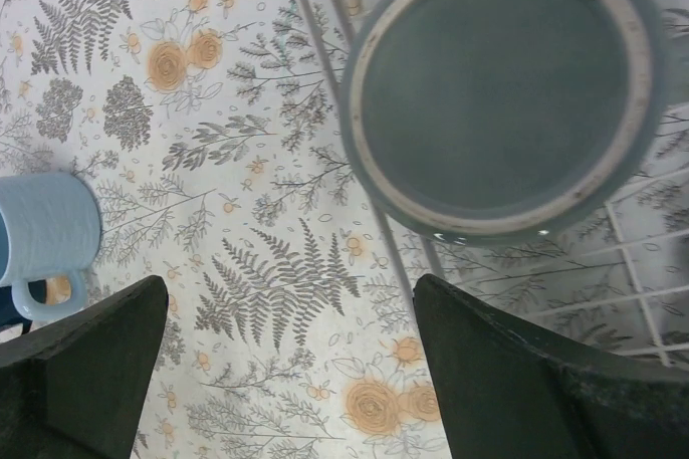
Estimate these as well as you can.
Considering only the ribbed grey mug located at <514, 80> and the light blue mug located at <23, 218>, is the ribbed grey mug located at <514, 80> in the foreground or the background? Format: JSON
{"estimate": "the foreground"}

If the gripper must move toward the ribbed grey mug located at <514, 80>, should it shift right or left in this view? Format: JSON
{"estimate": "right"}

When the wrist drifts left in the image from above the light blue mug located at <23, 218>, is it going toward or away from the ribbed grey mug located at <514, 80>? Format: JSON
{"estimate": "away from"}

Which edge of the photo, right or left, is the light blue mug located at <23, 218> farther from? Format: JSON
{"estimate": "right"}

